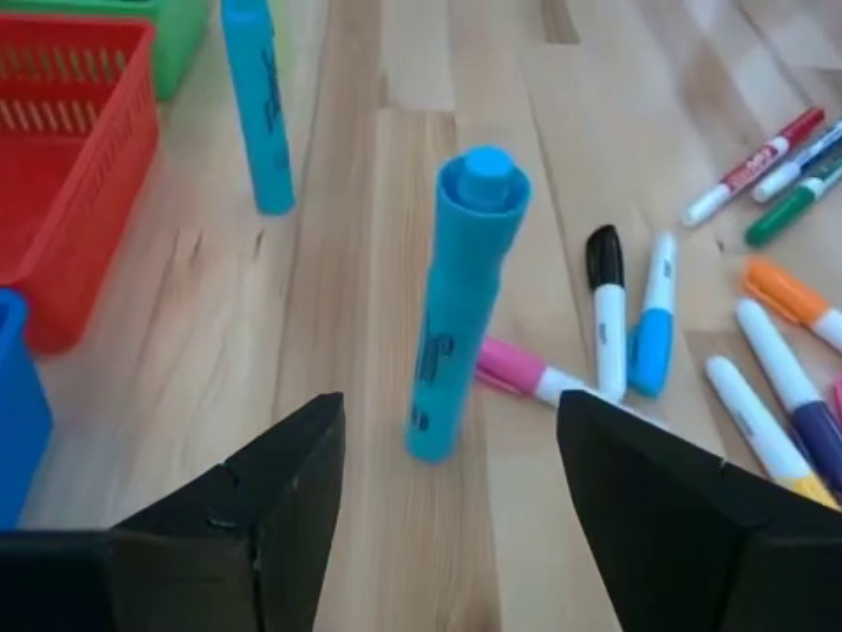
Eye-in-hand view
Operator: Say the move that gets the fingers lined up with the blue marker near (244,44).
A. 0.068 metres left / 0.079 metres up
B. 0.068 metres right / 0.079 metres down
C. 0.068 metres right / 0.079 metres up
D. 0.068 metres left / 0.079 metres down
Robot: A
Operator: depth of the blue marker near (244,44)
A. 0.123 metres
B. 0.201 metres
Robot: B
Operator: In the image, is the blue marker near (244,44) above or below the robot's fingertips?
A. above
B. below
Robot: A
